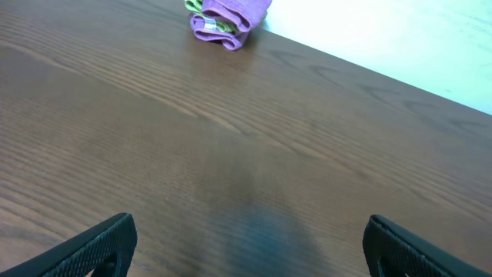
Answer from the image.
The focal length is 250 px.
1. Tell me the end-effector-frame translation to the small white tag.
67 mm left, 60 mm up and 414 mm forward
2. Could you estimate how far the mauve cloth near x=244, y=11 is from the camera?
413 mm
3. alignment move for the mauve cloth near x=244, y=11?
6 mm left and 79 mm up
